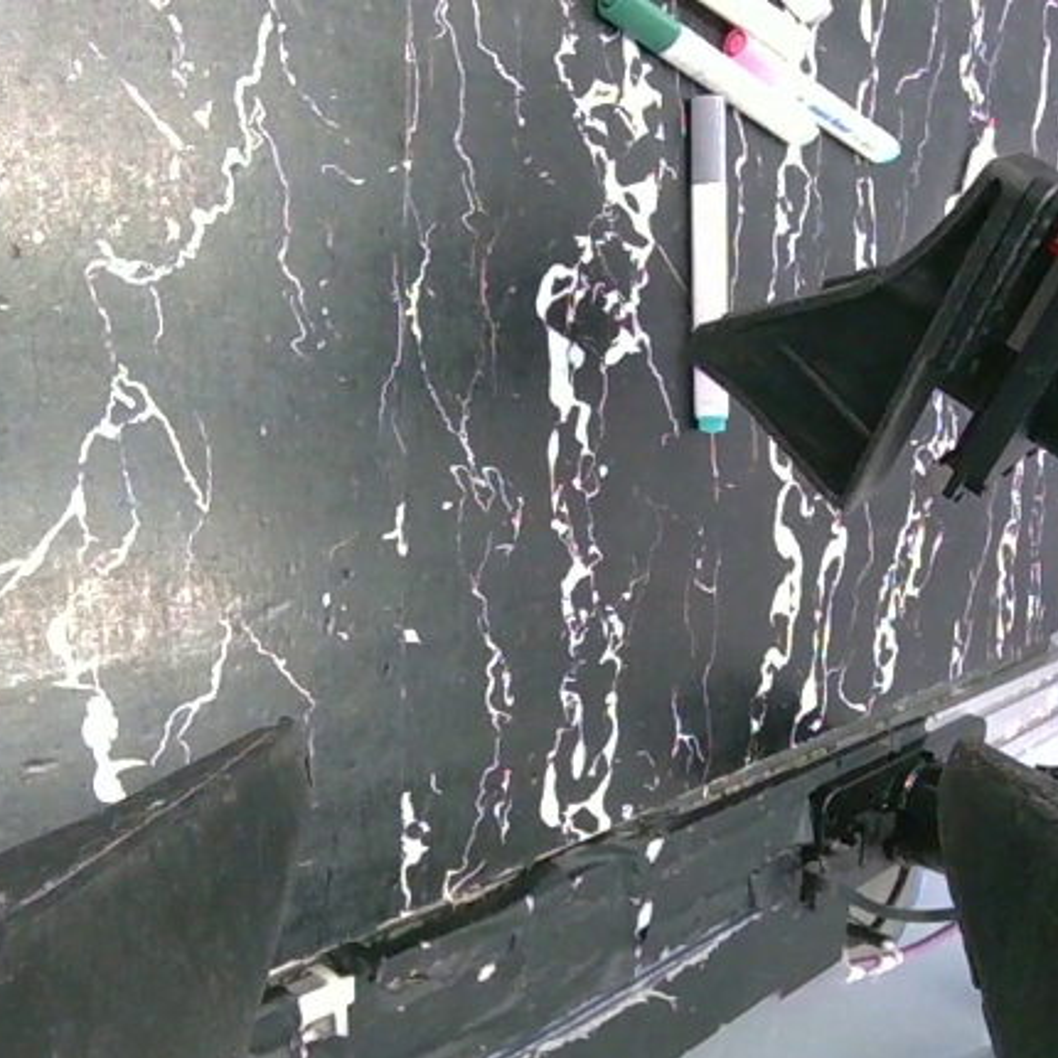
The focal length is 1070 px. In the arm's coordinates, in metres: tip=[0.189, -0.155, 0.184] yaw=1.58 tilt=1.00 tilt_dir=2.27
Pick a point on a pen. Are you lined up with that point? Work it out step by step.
Pen: at (739, 87)
Where the gripper would land if lowered straight down: (78, 541)
Gap right in the picture ~ 0.257 m
Gap up in the picture ~ 0.126 m
Picture right, in the arm's axes = (cos(yaw), sin(yaw)) = (cos(1.58), sin(1.58)) = (-0.009, 1.000)
Picture up, in the arm's axes = (-sin(yaw), cos(yaw)) = (-1.000, -0.009)
Move = gap right * picture right + gap up * picture up = 0.257 * (-0.009, 1.000) + 0.126 * (-1.000, -0.009) = (-0.128, 0.256) m
Goal = tip + move = (0.189, -0.155) + (-0.128, 0.256) = (0.061, 0.101) m
Length of the move = sqrt((-0.128)**2 + 0.256**2) = 0.286 m
Lined up (within 0.02 m)? 0.286 >= 0.02, so no
